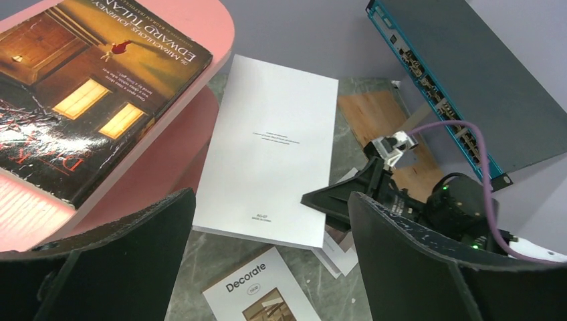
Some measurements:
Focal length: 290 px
(1) depth of the plain white book at (270, 147)
Give it in m. A rough figure will do.
Solution: 0.41
(2) Looking at the plain white book at (270, 147), how wide is it? Give it in m. A rough figure will do.
Solution: 0.17
